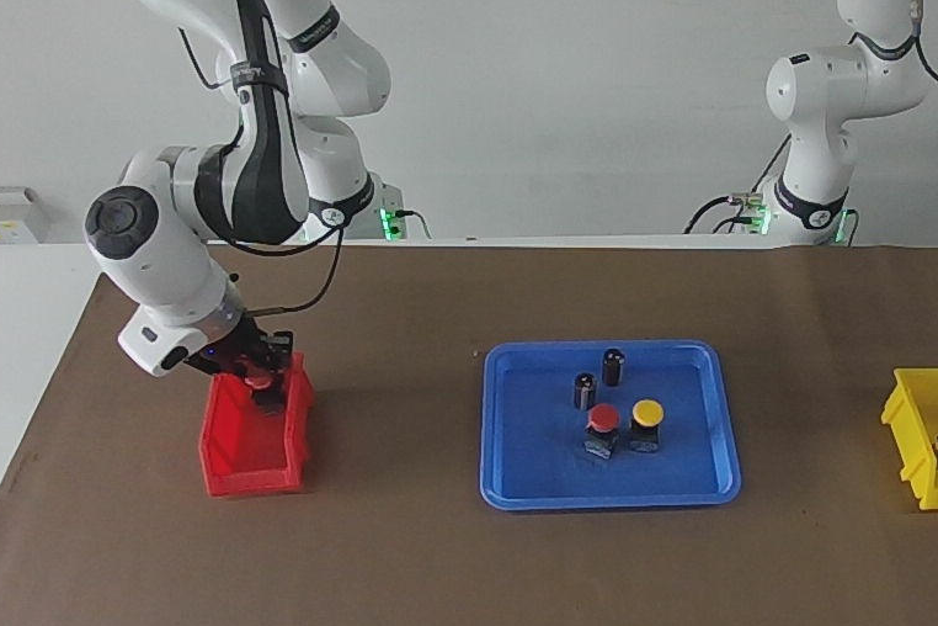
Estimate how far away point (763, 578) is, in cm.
92.0
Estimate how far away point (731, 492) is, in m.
0.97
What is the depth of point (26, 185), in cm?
184.8
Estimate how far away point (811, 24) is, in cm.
160.5
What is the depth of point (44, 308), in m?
1.15
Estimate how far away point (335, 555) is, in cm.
92.7
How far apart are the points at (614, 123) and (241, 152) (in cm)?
117.8
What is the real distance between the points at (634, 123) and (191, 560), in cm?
134.7
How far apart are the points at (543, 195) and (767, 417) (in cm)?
110.0
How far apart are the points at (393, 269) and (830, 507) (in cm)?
74.8
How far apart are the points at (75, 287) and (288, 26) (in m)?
0.53
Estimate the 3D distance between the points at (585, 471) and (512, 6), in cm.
106.0
